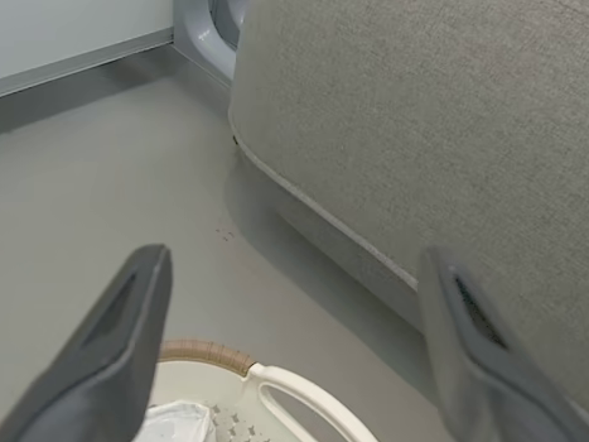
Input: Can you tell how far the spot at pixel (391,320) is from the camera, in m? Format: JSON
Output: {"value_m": 0.606}
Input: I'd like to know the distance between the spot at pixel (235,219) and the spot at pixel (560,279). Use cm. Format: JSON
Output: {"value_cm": 36.8}
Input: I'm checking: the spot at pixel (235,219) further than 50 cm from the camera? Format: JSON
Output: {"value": true}
